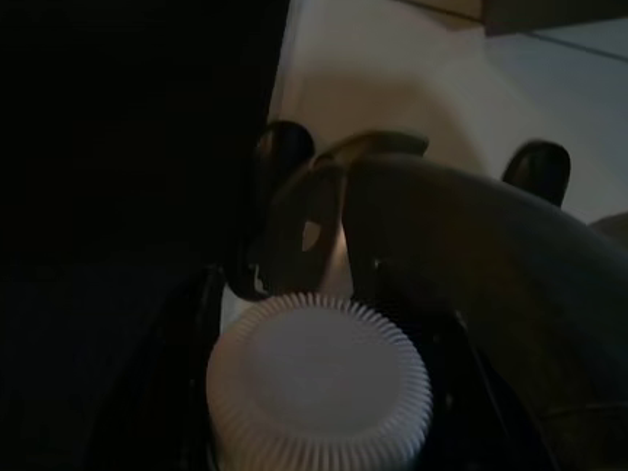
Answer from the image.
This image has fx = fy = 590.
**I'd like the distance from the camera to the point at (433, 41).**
Along the camera's viewing axis, the point at (433, 41) is 57.1cm out.

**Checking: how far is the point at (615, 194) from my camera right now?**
The distance between the lens and the point at (615, 194) is 63.5cm.

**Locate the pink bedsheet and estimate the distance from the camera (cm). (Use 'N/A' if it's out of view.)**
N/A

